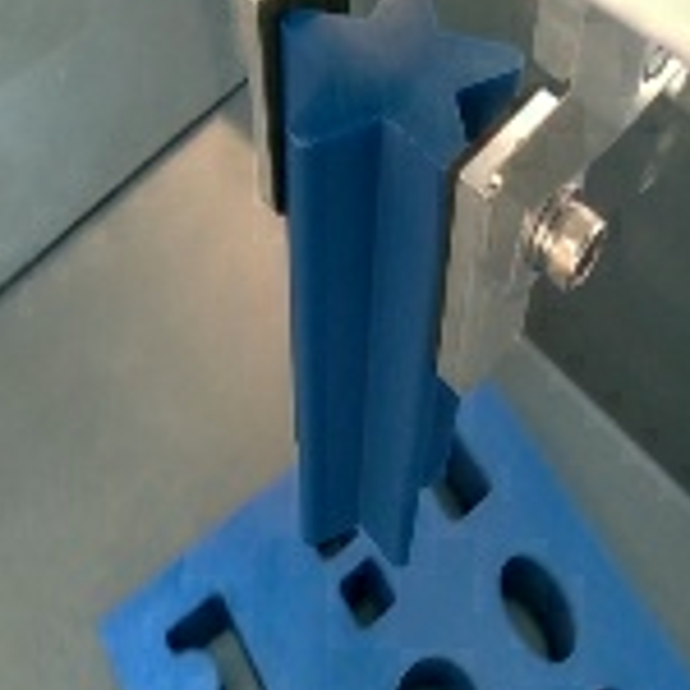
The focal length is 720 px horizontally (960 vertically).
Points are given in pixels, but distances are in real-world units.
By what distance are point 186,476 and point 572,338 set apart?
25.1cm

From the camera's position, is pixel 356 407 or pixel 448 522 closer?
pixel 356 407

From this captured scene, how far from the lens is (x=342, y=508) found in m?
0.172

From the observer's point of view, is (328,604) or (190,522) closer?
(328,604)

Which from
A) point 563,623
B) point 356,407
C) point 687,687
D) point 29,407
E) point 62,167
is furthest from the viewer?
point 62,167

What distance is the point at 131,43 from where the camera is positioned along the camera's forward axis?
529 millimetres

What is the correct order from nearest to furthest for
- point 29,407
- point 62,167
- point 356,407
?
point 356,407
point 29,407
point 62,167

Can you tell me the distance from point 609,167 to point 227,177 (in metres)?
0.271

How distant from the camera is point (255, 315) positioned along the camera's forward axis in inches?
19.14

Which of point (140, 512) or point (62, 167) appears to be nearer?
point (140, 512)

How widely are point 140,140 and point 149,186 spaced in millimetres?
27

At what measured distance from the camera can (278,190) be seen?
0.474 ft

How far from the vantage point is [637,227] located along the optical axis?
1.329 ft

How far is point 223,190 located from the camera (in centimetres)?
53.1

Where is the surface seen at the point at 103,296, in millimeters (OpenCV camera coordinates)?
(-164, -24, 490)

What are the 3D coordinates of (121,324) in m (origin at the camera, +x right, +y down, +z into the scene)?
(-0.149, -0.010, 0.481)

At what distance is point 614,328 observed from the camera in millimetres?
436

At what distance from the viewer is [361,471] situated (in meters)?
0.165

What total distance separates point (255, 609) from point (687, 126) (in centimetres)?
28.6

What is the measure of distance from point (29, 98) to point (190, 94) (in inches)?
4.53

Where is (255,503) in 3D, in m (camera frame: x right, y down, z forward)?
(-0.047, 0.063, 0.375)

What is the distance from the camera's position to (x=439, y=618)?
351mm

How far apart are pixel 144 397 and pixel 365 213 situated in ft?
1.184
